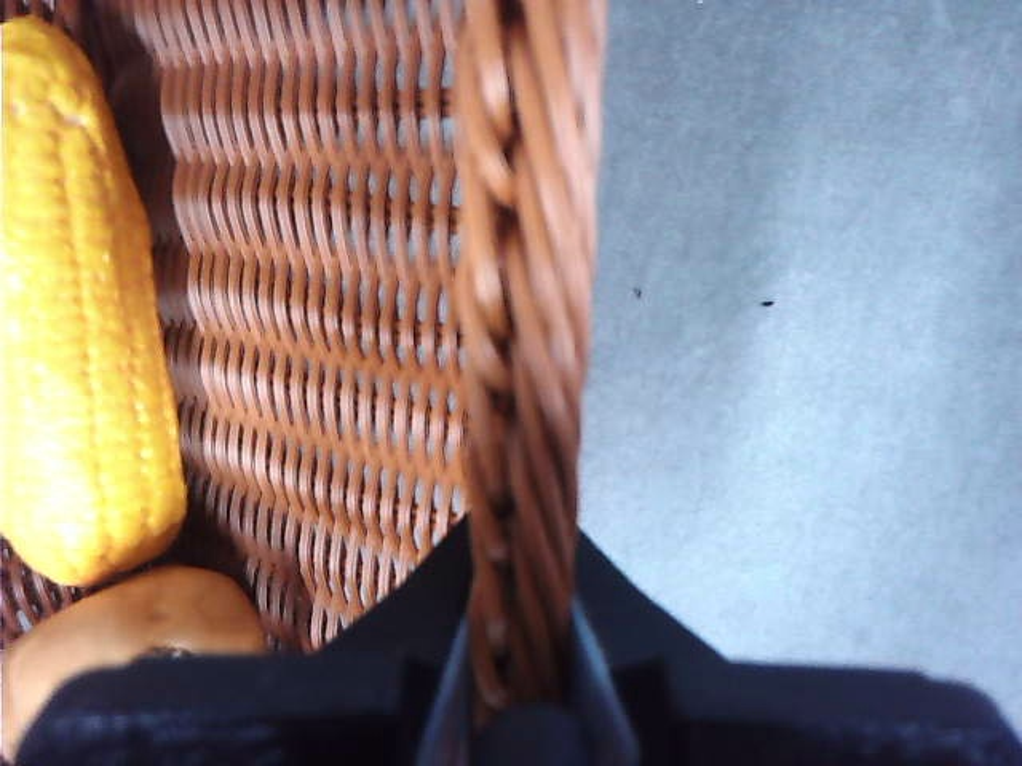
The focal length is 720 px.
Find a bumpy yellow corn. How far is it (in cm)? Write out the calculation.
Pixel: (80, 321)
Opposite edges: (94, 72), (94, 584)
Apparent span = 584 - 72 = 512 px
True span: about 12.9 cm
Distance = focal length * true span / apparent span = 720 * 12.9 / 512 = 18.1 cm
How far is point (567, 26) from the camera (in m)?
0.079
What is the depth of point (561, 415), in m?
0.089
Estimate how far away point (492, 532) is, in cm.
9.4
